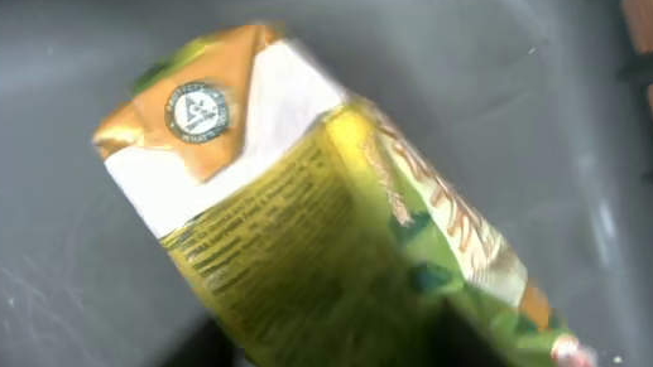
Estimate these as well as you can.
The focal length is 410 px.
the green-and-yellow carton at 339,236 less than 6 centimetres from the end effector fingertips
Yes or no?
Yes.
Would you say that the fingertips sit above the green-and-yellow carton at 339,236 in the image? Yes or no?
No.
